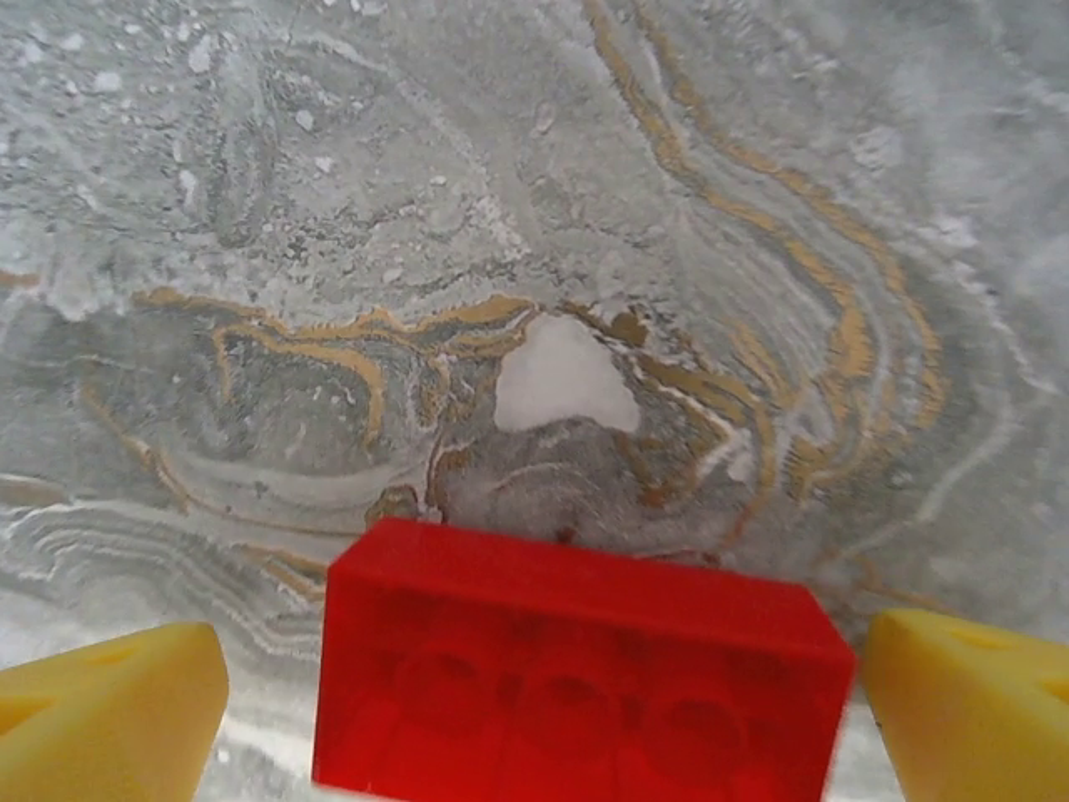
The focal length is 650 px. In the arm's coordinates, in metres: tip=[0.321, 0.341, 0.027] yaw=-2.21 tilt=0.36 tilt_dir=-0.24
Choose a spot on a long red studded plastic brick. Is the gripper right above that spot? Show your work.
Long red studded plastic brick: at (498, 669)
Spot straight below the gripper: (544, 648)
Error right in the image ≈ -0.004 m
Error up in the image ≈ 0.003 m
Image right, in the arm's axes = (cos(yaw), sin(yaw)) = (cos(-2.21), sin(-2.21)) = (-0.597, -0.803)
Image up, in the arm's axes = (-sin(yaw), cos(yaw)) = (0.803, -0.597)
Move = error right × image right + error up × image up = -0.004 × (-0.597, -0.803) + 0.003 × (0.803, -0.597) = (0.005, 0.001) m
Target = tip + move = (0.321, 0.341) + (0.005, 0.001) = (0.326, 0.342) m
Length of the move = √(0.005² + 0.001²) = 0.005 m
Lined up (within 0.02 m)? 0.005 < 0.02, so yes
